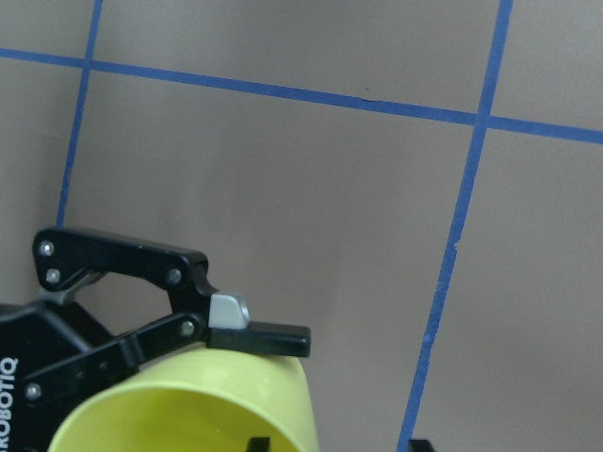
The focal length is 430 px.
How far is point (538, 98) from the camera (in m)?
0.34
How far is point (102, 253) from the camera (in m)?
0.18
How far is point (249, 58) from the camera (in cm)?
40.9
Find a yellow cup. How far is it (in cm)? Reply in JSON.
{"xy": [208, 419], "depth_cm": 18.9}
